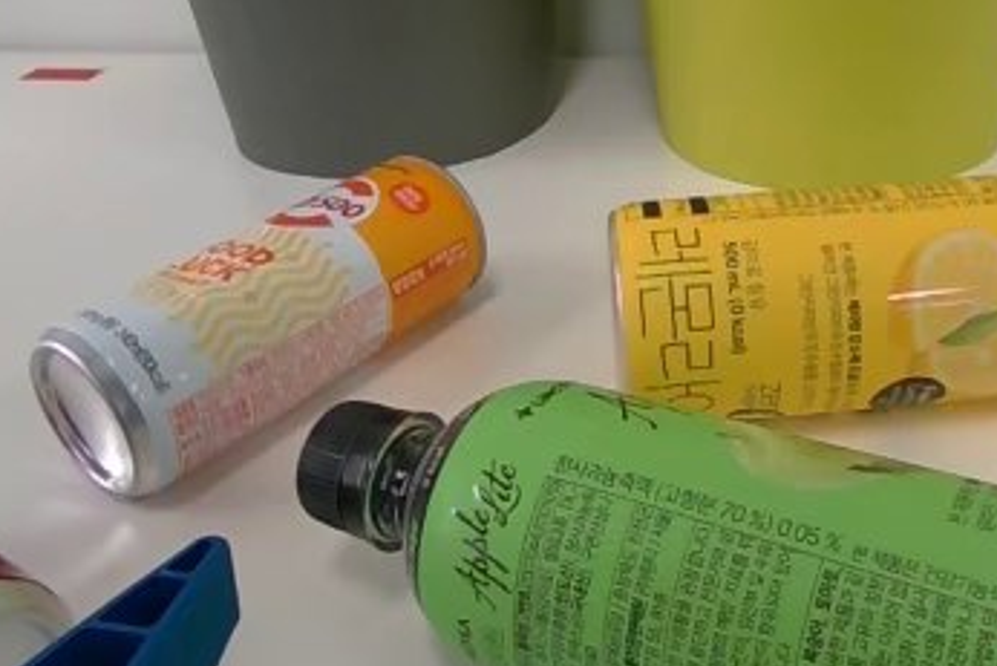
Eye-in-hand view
Query: Need to know how long the white-and-orange can @ (182, 364) is before moving on. [centimeters] Format: JSON
Result: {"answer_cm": 13.7}
Query: Give me the range from the camera to the green bottle. [centimeters] Format: JSON
Result: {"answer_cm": 18.7}
Query: i need the depth for the white-and-orange can @ (182, 364)
[centimeters] Format: JSON
Result: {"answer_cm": 29.5}
Query: How wide is the white-and-orange can @ (182, 364), for grasping purposes, in centimeters? Format: JSON
Result: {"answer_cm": 5.2}
